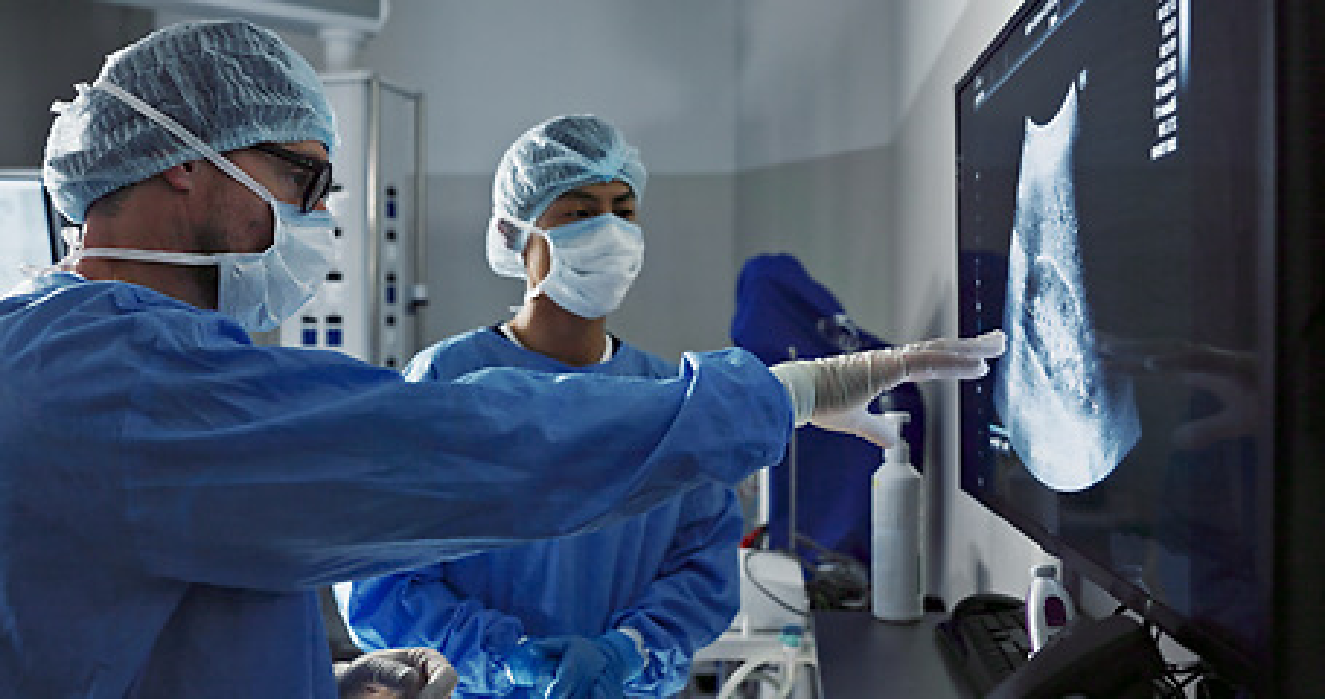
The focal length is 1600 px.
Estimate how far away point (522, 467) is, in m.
1.314
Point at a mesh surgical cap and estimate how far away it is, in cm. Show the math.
Position in the image: (187, 91)
Edges: (45, 158), (307, 65)
Span in the image = √((307 − 45)² + (158 − 65)²) = 278 px
Actual span ≈ 26.0 cm
Distance = focal length × actual span / span in the image = 1600 × 26.0 / 278 = 149.6 cm
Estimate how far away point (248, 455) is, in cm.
127.5
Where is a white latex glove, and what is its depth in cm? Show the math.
Position in the image: (877, 374)
Edges: (793, 403), (1006, 345)
Span in the image = √((1006 − 793)² + (403 − 345)²) = 221 px
Actual span ≈ 20.2 cm
Distance = focal length × actual span / span in the image = 1600 × 20.2 / 221 = 146.2 cm
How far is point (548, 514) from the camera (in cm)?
132.7
